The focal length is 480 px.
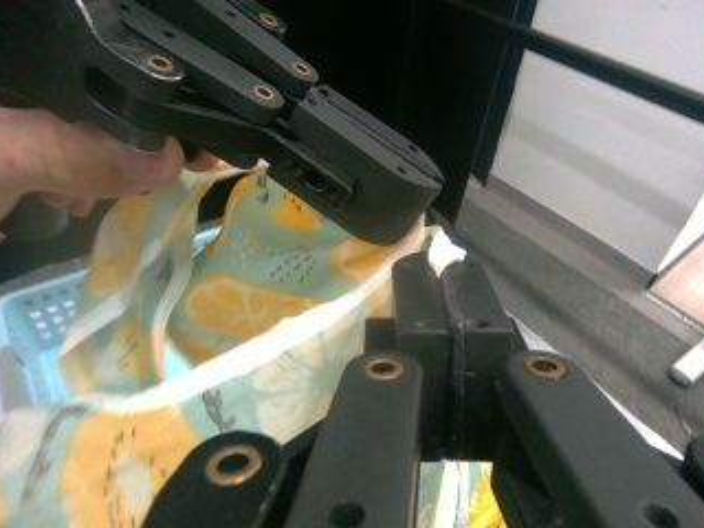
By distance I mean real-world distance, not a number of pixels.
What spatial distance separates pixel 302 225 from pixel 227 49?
66mm

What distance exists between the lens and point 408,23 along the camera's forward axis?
133.5 cm

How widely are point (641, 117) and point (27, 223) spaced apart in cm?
167.4

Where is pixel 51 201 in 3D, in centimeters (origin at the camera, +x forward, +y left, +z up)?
(16.5, 9.8, 2.1)

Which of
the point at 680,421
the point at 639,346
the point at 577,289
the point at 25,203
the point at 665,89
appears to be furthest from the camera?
the point at 577,289

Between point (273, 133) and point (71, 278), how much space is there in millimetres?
470

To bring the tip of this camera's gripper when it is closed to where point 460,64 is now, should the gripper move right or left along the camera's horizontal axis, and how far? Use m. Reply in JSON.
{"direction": "right", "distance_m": 0.290}

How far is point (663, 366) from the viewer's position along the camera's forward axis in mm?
1353

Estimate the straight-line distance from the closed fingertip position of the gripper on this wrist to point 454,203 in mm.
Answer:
1523

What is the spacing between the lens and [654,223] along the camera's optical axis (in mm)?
1505

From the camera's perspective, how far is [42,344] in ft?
1.717

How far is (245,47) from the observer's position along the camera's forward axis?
130 mm

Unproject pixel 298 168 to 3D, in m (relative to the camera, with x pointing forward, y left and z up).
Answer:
(0.121, 0.013, 0.024)

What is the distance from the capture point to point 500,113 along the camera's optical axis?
182.3cm

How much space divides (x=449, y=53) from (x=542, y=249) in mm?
806

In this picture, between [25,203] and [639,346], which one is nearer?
[25,203]

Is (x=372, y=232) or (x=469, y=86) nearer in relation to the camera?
(x=372, y=232)

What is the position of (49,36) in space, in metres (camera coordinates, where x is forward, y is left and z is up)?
(0.101, 0.060, 0.046)

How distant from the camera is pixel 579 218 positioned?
1726 millimetres

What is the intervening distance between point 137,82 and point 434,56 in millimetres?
1412

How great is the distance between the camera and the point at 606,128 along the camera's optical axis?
1.525m

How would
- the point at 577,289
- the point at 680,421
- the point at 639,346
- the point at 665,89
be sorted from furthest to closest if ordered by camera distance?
1. the point at 577,289
2. the point at 639,346
3. the point at 680,421
4. the point at 665,89

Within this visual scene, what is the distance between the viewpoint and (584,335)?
1.430 m

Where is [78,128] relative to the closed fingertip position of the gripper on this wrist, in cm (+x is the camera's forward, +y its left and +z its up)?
(0.7, 8.3, 3.8)

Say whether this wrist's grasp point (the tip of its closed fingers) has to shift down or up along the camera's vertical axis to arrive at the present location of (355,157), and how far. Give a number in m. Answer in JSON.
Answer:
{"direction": "up", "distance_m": 0.033}

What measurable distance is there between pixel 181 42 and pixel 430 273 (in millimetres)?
78

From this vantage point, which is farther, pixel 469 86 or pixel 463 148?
pixel 463 148
